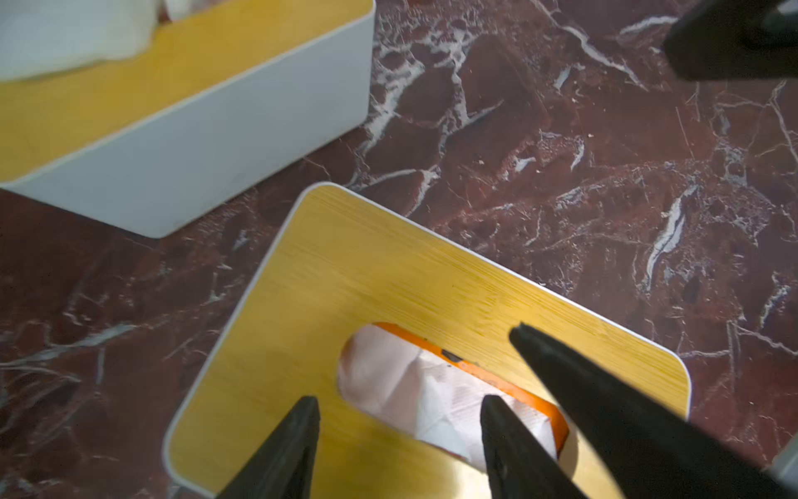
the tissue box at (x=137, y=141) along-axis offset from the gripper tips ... 0.087m
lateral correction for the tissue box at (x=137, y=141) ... Left
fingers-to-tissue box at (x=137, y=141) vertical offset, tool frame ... Up 0.070m
